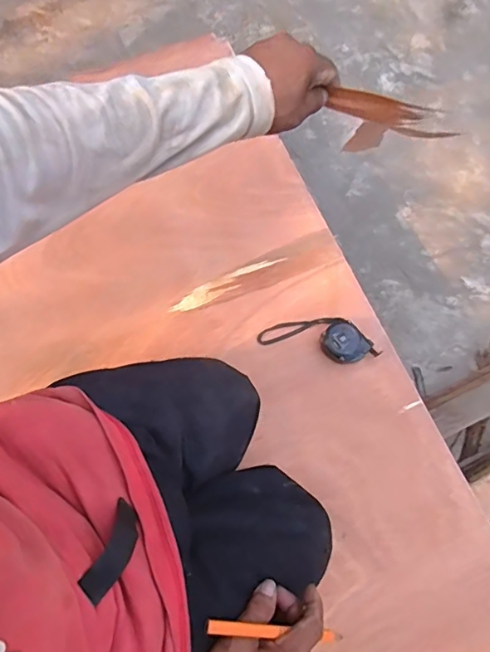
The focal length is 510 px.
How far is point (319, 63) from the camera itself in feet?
1.46

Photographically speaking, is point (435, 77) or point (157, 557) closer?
point (157, 557)

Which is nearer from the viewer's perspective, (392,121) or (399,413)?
(392,121)

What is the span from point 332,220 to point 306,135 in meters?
0.19

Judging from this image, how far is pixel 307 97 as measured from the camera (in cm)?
46.7

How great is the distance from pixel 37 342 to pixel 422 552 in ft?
2.05

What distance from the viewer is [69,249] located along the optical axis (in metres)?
0.81

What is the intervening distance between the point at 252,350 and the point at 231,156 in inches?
13.04

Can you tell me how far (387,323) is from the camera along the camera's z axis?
963 millimetres

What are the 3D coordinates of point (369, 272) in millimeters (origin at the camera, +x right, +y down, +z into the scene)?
(238, -103, 988)

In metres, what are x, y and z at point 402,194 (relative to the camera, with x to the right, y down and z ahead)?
(0.314, -0.263, 1.028)

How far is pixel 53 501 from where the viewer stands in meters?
0.43

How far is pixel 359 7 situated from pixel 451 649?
47.28 inches

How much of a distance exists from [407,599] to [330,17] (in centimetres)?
111.5

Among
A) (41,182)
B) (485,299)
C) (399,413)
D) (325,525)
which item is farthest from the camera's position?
(485,299)

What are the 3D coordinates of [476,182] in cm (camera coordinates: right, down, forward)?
(46.6, -29.0, 103.7)

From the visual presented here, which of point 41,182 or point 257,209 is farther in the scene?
point 257,209

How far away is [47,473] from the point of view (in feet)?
1.45

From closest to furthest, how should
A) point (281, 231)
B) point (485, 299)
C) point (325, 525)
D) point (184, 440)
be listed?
point (184, 440) < point (325, 525) < point (281, 231) < point (485, 299)

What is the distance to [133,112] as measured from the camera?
0.38m

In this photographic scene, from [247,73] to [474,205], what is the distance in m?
0.75

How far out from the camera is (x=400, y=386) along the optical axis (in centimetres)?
77.4

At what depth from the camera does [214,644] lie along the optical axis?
47.2 centimetres
